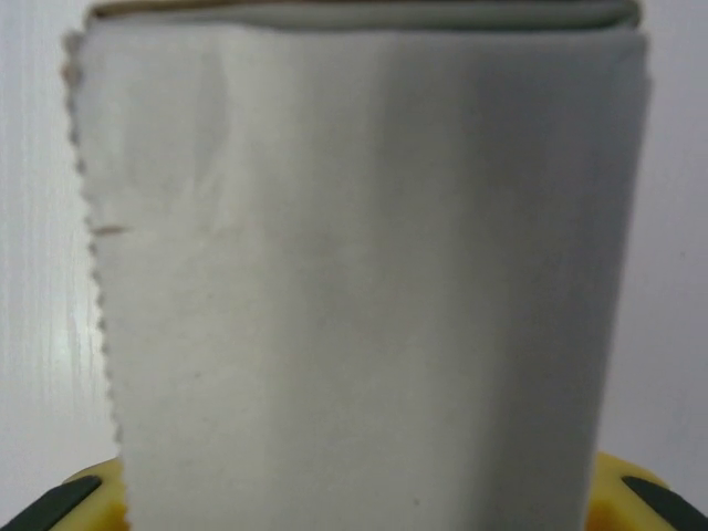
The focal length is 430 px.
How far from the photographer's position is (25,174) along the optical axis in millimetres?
123

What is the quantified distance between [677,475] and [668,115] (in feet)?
0.39

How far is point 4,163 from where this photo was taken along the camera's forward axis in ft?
0.40

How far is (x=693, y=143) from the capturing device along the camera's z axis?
12.1 centimetres

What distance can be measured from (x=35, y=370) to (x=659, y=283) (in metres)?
0.20

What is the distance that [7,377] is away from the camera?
0.451ft

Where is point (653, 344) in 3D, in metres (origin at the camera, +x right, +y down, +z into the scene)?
(0.094, 0.025, 0.136)

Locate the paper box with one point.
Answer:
(365, 277)

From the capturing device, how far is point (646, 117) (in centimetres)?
11.9

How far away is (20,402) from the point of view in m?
0.14

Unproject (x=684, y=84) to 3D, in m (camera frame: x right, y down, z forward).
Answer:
(0.090, -0.050, 0.118)

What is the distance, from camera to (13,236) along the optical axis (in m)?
0.13

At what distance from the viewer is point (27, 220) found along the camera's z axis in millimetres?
126

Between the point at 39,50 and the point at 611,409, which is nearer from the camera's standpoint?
the point at 39,50

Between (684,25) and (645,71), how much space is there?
14 millimetres

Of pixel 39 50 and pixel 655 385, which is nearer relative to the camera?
pixel 39 50
